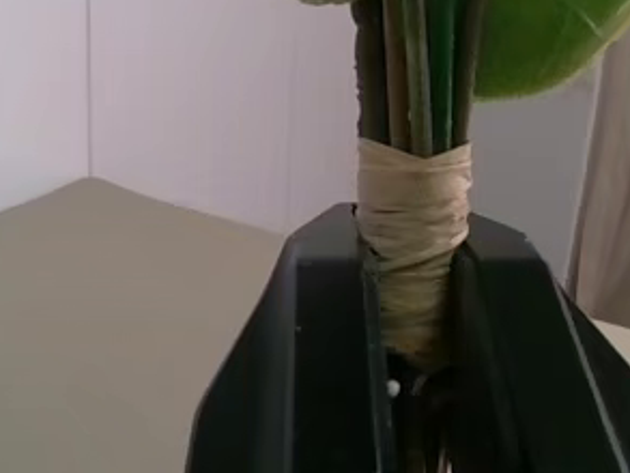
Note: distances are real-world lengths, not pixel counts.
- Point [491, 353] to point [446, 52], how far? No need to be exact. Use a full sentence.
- The real-world distance between point [491, 353] and point [446, 52] is approximately 29 mm.
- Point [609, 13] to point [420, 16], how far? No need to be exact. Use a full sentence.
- The real-world distance between point [609, 13] and point [420, 16] is approximately 19 mm.
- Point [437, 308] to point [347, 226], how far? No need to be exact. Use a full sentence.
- The real-world distance between point [437, 308] and point [347, 226] is approximately 12 mm.
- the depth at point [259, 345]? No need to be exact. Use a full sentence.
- From the viewpoint of this photo, point [259, 345] is 72 mm away.
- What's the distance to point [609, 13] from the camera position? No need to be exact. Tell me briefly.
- In camera coordinates, point [609, 13] has a depth of 81 mm.
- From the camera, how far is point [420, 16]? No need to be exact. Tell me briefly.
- Looking through the camera, point [420, 16] is about 79 mm away.
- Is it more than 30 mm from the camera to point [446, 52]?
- Yes.
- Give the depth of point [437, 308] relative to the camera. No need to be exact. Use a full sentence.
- The estimated depth of point [437, 308] from the camera is 84 mm.
